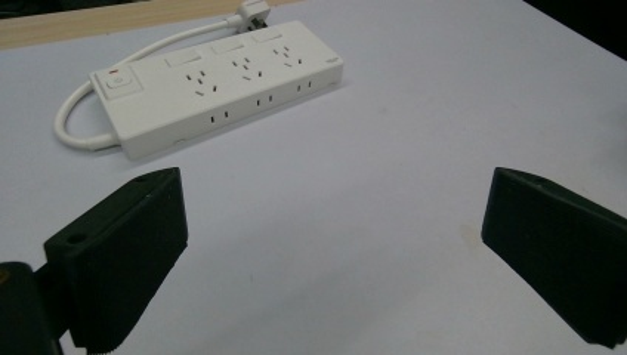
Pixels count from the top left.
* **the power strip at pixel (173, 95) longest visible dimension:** 20.2 cm
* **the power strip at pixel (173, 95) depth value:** 26.0 cm
